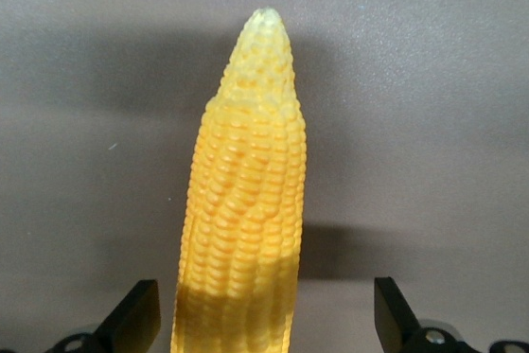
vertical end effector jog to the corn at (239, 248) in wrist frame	0.033 meters up
